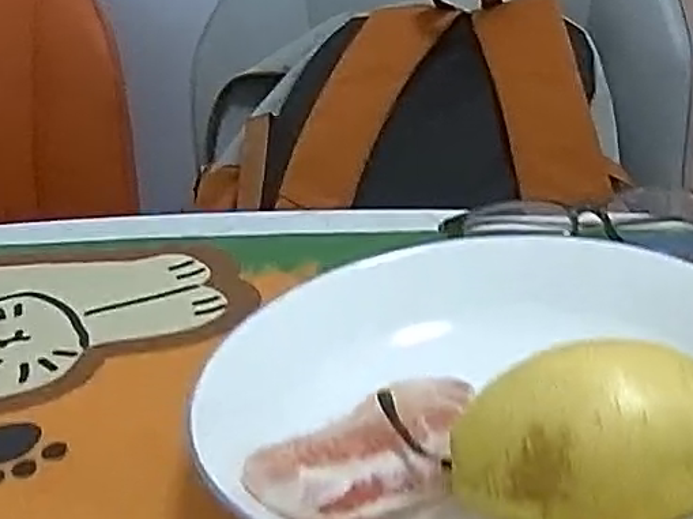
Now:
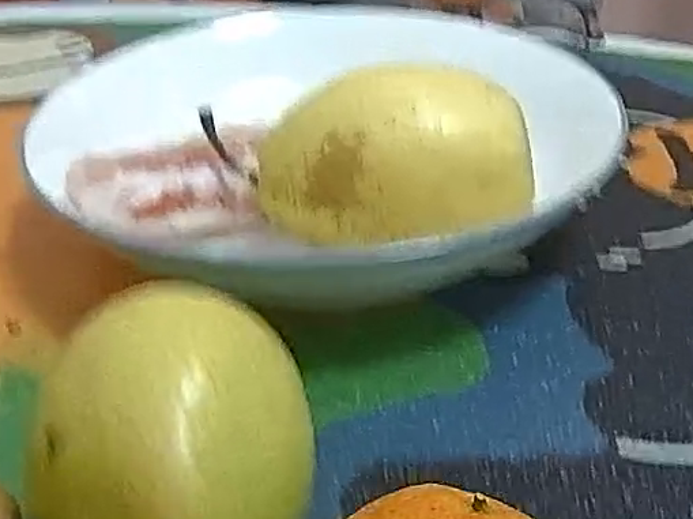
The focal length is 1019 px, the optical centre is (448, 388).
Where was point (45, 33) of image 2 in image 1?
[155, 254]
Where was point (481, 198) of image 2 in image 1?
[688, 480]
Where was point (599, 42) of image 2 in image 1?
out of view
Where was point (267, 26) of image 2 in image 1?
[408, 267]
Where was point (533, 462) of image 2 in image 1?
out of view
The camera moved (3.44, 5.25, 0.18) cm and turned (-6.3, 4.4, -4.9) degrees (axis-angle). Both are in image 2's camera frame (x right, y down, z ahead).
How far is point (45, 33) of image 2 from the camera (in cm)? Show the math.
Same point in image 1: (155, 254)
Lens distortion: too large to triangulate
Depth ~ 52.0 cm
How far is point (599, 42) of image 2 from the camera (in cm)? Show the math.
Same point in image 1: out of view, so can't triangulate
Depth ~ 48.9 cm
